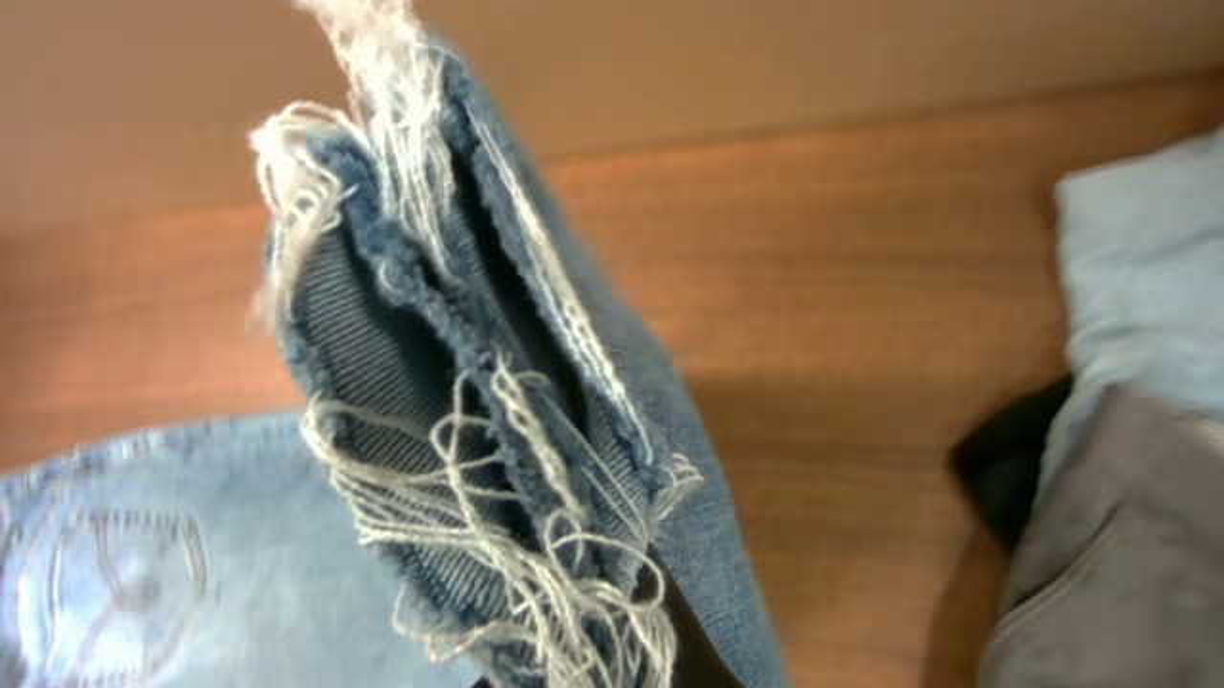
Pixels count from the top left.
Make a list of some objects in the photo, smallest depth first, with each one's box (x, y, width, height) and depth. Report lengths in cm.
- gray cloth garment: [981, 388, 243, 300], 27.1 cm
- black cloth: [952, 375, 121, 177], 32.4 cm
- light blue cloth: [1040, 130, 184, 363], 33.3 cm
- light blue cloth: [0, 413, 480, 275], 46.9 cm

